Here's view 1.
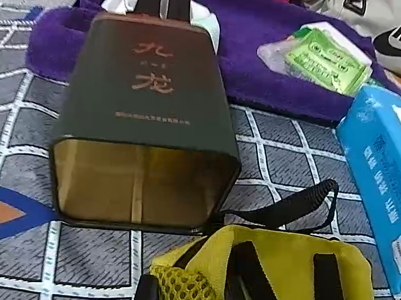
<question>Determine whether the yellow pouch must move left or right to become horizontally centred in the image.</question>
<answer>left</answer>
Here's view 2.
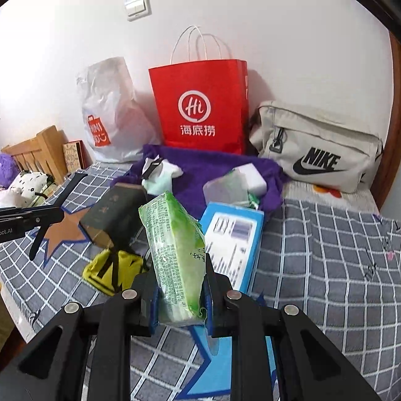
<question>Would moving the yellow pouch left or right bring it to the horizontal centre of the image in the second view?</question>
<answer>right</answer>
